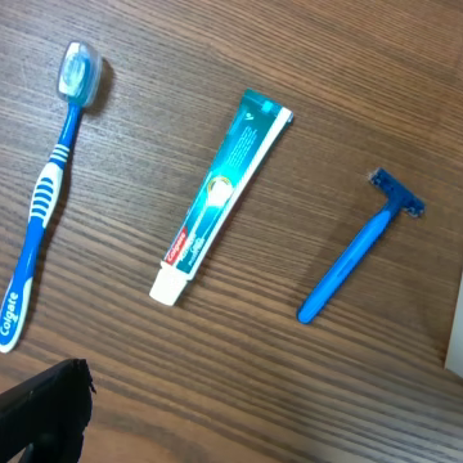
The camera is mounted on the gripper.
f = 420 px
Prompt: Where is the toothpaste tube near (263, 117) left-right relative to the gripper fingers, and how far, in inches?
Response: 0.8 to the left

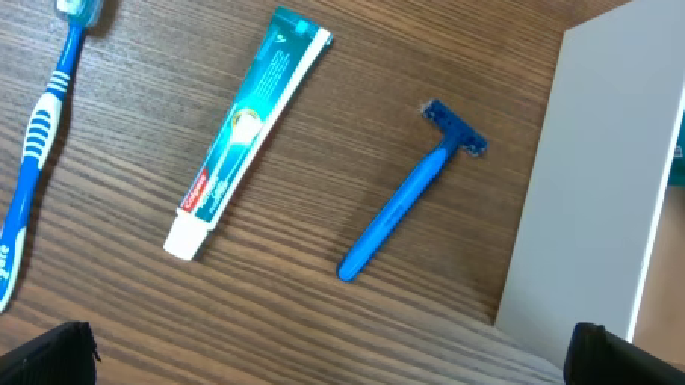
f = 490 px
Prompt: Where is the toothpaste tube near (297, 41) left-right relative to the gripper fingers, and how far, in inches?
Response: 0.8 to the left

